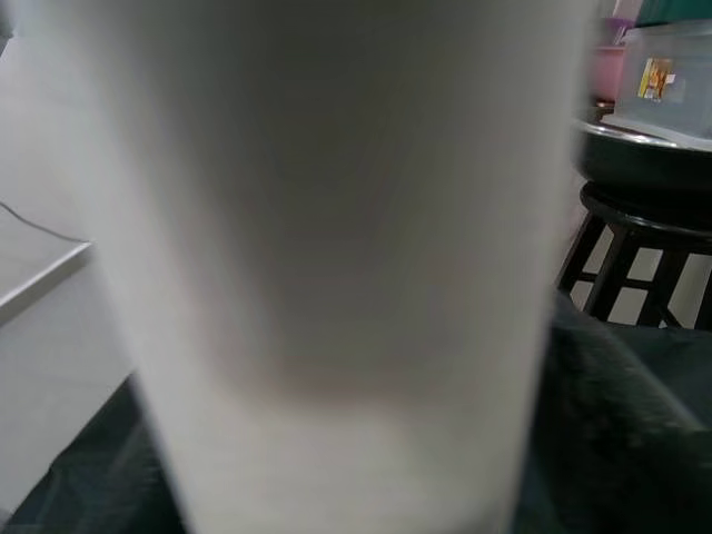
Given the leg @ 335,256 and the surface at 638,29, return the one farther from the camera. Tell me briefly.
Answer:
The surface at 638,29, by depth.
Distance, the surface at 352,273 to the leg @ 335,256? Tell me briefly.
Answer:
Roughly 3 millimetres in a straight line.
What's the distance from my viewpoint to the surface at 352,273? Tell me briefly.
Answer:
Close to 53 millimetres.
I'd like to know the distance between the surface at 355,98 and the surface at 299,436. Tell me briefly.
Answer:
~43 millimetres
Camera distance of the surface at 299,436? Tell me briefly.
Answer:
Its depth is about 60 millimetres.
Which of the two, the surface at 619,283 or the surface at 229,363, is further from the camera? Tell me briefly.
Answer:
The surface at 619,283 is further.
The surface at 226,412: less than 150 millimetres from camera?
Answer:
Yep
